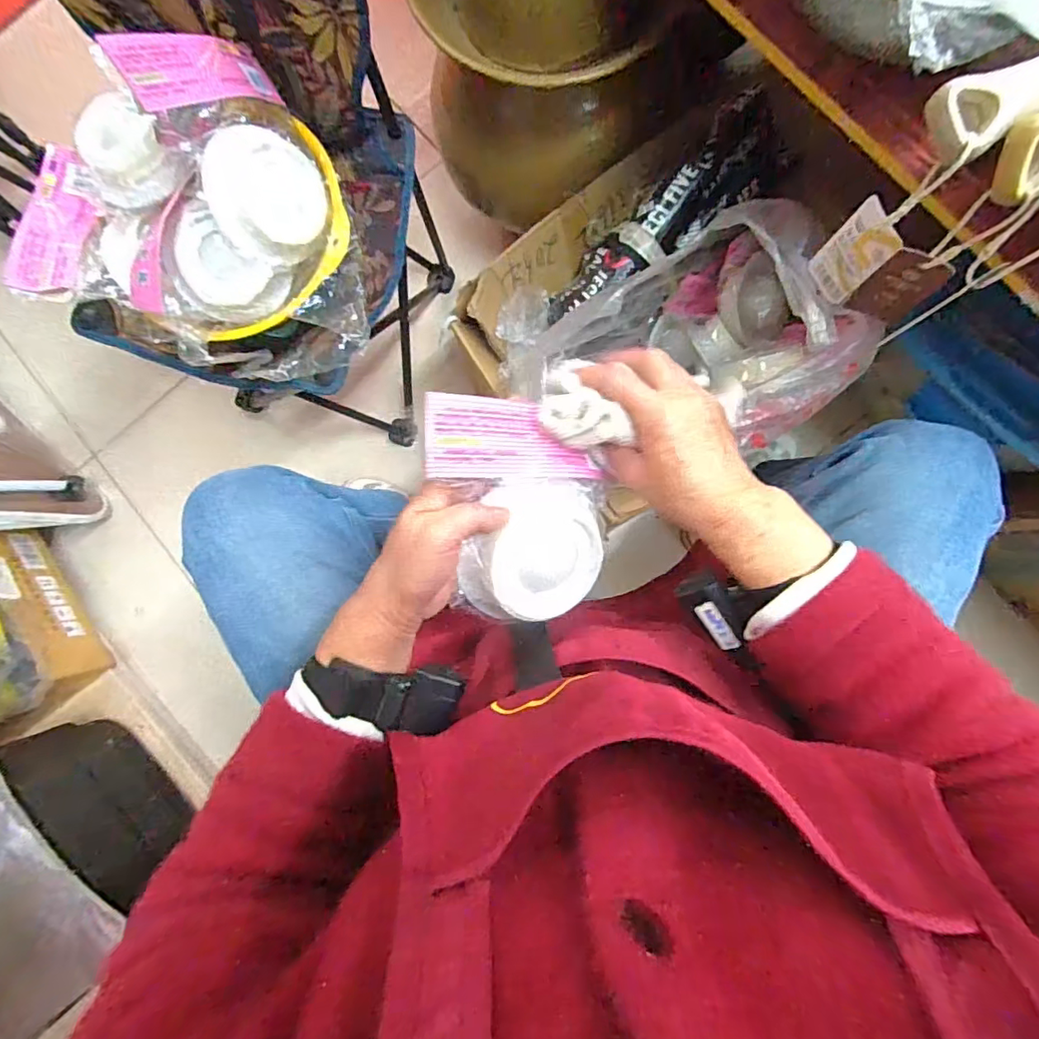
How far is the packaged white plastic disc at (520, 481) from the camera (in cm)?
37.2
